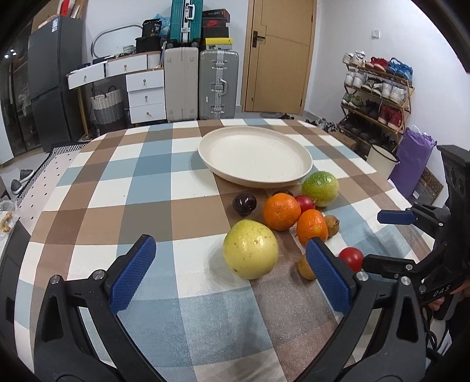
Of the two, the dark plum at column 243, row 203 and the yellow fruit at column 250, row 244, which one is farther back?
Farther: the dark plum
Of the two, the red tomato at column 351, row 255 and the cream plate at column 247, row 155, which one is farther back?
Farther: the cream plate
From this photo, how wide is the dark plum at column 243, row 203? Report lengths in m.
The dark plum at column 243, row 203: about 0.036 meters.
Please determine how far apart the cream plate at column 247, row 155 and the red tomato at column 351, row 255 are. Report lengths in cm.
Straight line: 30.8 centimeters.
